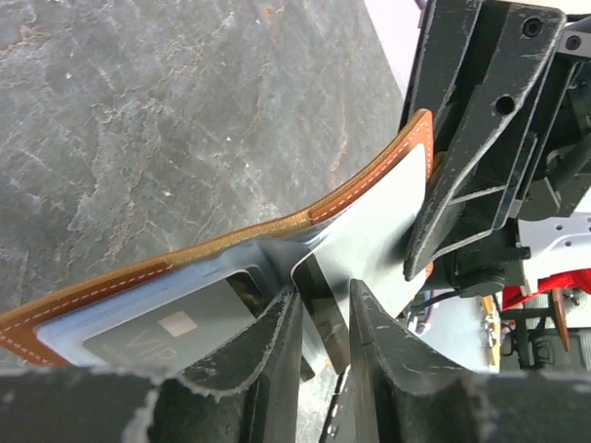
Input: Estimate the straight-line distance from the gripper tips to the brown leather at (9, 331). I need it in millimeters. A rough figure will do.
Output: 94 mm
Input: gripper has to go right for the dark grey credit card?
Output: No
